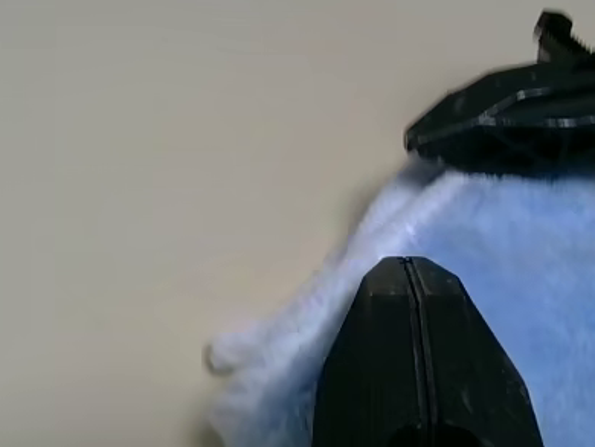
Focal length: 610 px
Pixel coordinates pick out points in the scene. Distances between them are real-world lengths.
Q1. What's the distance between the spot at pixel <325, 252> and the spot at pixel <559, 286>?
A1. Roughly 6.8 centimeters.

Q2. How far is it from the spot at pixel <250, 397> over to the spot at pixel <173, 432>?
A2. Roughly 3.3 centimeters.

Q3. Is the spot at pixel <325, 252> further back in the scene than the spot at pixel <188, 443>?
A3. Yes.

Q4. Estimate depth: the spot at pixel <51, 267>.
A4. Roughly 16.8 centimeters.

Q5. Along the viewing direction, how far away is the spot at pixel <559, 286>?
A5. Roughly 14.4 centimeters.

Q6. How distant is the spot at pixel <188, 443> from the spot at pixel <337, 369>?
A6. Roughly 6.6 centimeters.

